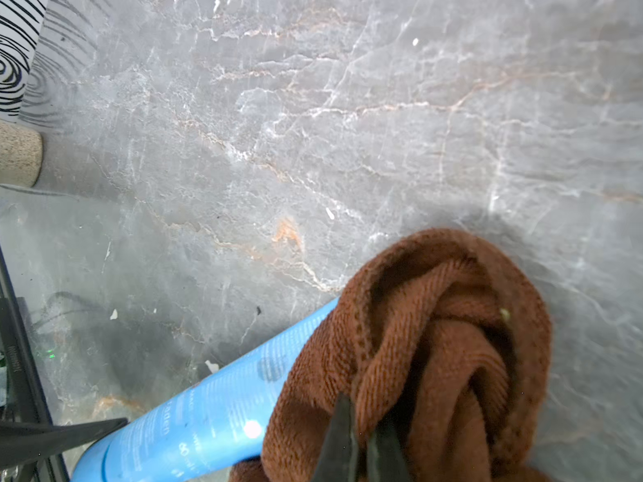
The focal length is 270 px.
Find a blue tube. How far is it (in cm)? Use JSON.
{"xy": [202, 431], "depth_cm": 10.9}
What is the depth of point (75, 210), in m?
0.252
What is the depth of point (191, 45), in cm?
18.1
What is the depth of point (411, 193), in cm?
10.5
